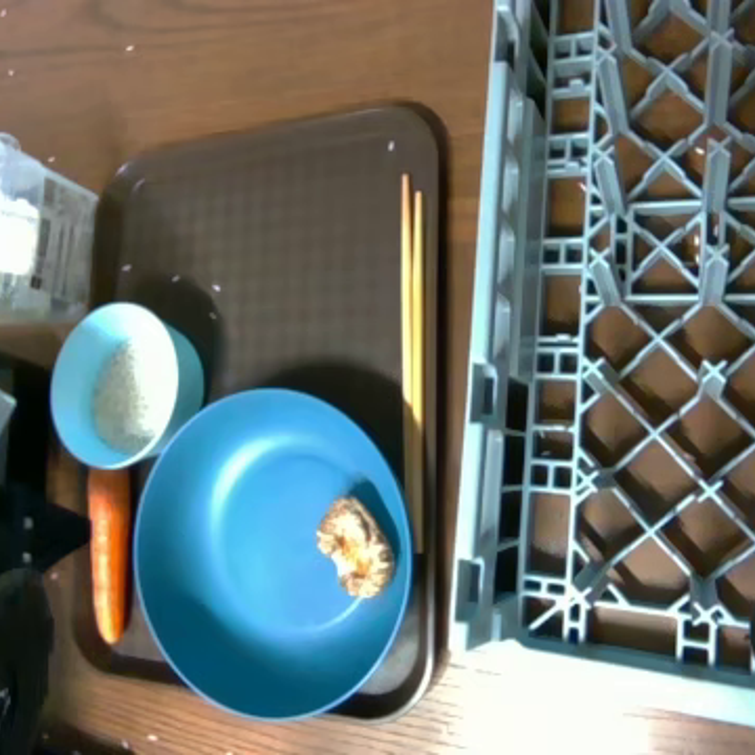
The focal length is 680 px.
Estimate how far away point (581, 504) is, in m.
0.396
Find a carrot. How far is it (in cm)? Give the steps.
Location: (108, 481)
Edge pixels: (110, 470), (110, 642)
Apparent span = 642 - 470 = 172 px
Actual span: about 12.7 cm
Depth = focal length * actual span / apparent span = 680 * 12.7 / 172 = 50.2 cm
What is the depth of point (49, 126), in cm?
62.0
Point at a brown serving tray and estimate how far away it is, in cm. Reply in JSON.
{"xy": [248, 219], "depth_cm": 51.7}
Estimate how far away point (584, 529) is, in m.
0.397
